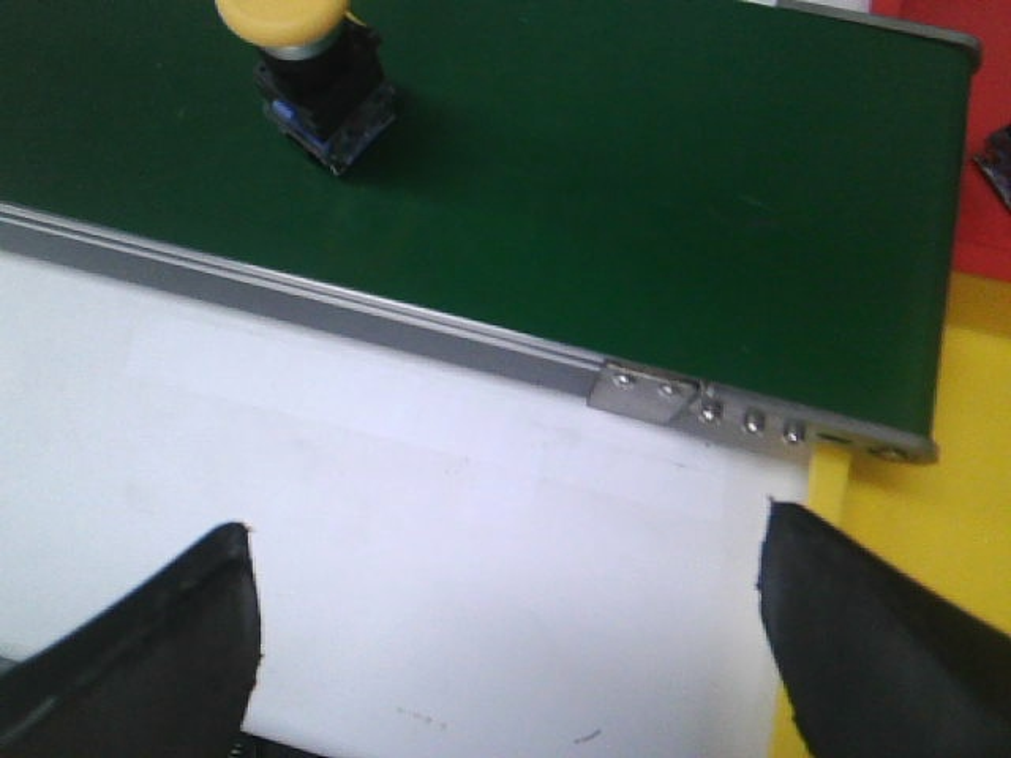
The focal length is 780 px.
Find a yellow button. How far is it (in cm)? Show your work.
Location: (286, 27)
Edges: (225, 23), (338, 23)
Span in pixels = 338 − 225 = 113 px
Actual span ≈ 3.0 cm
Depth = focal length × actual span ÷ span in pixels = 780 × 3.0 ÷ 113 = 20.7 cm
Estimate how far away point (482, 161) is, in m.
0.285
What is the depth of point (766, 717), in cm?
29.8
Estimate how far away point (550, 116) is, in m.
0.289
